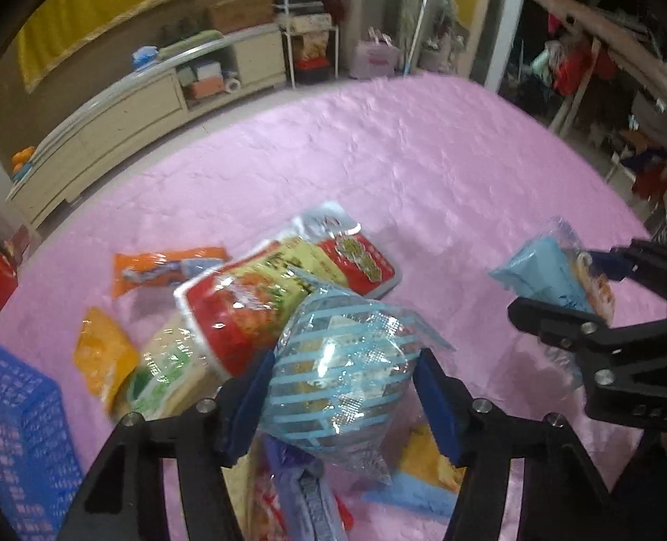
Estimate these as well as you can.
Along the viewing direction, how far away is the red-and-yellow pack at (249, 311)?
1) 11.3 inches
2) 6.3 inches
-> 2
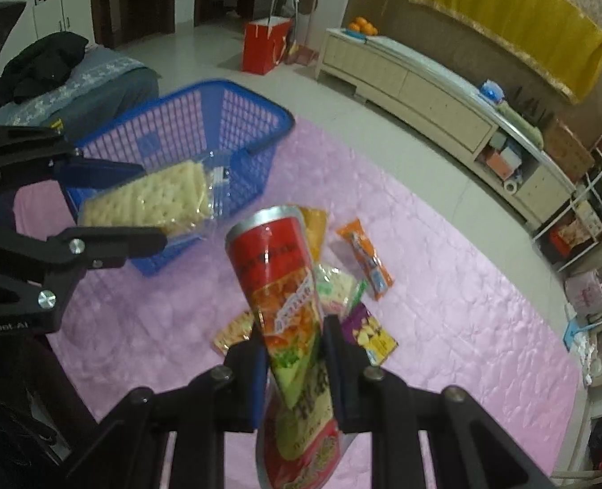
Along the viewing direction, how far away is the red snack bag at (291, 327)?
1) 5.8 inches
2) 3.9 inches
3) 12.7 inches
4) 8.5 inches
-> 2
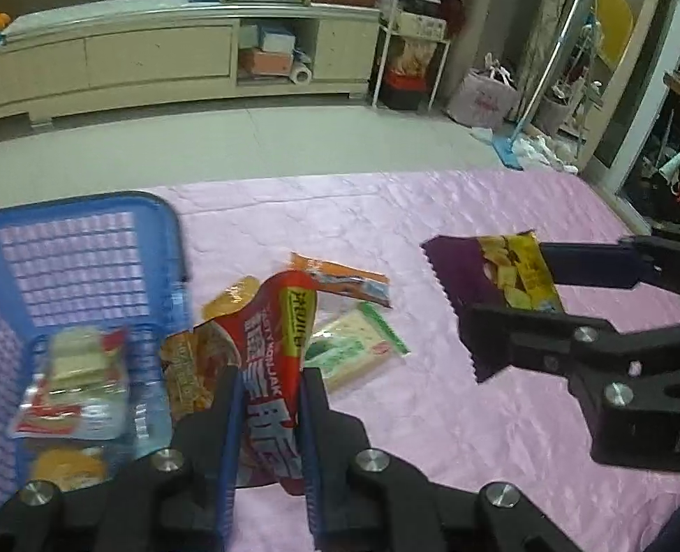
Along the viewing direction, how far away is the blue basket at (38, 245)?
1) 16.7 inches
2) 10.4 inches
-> 2
